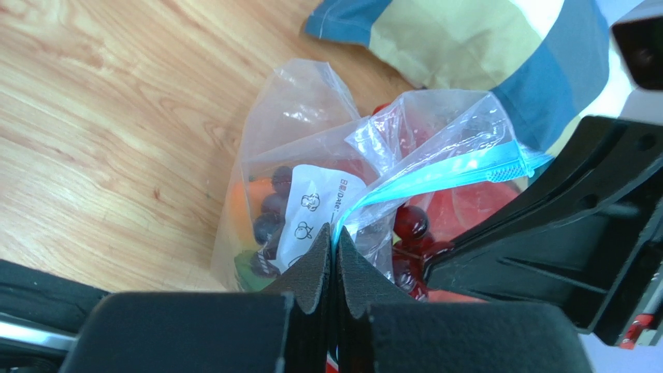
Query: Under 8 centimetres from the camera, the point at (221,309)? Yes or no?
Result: yes
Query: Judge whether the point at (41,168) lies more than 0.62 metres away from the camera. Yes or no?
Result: no
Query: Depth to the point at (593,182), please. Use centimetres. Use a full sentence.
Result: The estimated depth of the point at (593,182) from the camera is 14.9 centimetres.
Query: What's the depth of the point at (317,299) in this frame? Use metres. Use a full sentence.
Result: From the lens, the point at (317,299) is about 0.074 metres away.
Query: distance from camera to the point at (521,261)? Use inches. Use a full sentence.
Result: Looking through the camera, the point at (521,261) is about 6.4 inches away.
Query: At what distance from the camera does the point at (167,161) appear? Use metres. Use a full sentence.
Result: The range from the camera to the point at (167,161) is 0.306 metres.
